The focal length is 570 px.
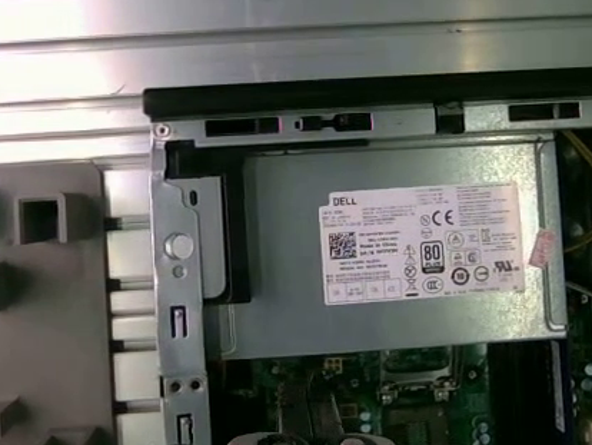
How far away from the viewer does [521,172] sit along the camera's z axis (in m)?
0.22

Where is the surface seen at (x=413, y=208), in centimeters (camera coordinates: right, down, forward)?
(4.5, -0.6, 21.9)

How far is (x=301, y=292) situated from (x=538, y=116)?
0.11m

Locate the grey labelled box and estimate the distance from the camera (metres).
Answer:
[388,306], 0.220 metres

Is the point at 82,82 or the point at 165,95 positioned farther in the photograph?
the point at 82,82

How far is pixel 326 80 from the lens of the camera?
20.4cm

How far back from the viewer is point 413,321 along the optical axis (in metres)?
0.22

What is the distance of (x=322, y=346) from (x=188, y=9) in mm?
252

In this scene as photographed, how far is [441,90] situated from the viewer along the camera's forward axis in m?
0.20

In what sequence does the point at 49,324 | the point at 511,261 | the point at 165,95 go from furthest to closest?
the point at 49,324 → the point at 511,261 → the point at 165,95

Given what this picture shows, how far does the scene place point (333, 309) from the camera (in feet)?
0.72

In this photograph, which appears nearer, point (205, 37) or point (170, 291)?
point (170, 291)

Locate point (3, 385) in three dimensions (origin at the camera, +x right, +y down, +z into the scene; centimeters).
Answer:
(-18.8, 10.5, 36.2)

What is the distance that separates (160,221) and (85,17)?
0.23 metres

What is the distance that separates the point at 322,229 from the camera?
0.22m

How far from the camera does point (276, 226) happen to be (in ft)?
0.71

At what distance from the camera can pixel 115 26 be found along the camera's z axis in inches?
14.27

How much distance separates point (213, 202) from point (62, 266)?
20.4cm
